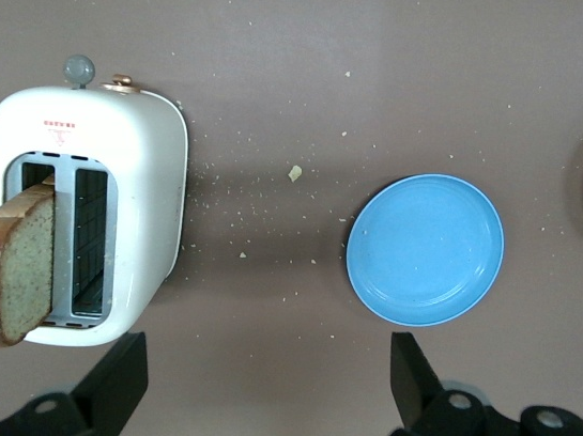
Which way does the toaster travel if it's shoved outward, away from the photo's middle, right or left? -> Left.
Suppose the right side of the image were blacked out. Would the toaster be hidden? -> No.
